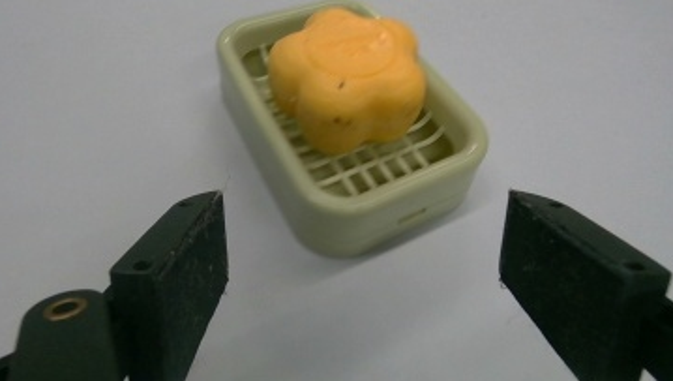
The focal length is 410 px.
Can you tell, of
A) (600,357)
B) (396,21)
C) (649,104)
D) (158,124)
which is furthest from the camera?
(649,104)

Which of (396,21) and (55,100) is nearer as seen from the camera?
(396,21)

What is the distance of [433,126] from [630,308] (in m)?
0.127

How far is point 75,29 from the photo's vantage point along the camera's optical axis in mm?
231

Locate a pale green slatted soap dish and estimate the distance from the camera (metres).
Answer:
[364, 218], 0.149 metres

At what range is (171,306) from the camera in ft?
0.219

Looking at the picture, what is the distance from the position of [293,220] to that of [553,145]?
0.462 ft

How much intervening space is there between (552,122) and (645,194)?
54 mm

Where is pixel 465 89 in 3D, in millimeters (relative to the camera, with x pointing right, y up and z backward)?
(72, 56, -229)

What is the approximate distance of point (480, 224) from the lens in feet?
0.588

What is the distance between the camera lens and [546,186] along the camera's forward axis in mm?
195

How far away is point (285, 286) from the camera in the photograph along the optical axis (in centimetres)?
15.5

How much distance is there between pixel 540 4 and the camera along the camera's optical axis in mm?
286

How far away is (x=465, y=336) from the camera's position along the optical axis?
151 mm

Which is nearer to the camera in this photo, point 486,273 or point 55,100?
point 486,273

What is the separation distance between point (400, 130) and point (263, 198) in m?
0.065

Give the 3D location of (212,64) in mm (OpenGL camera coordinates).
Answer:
(-69, 70, -223)

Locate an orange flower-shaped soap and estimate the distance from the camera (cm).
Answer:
[349,74], 15.1 cm

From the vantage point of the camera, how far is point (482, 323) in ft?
0.506
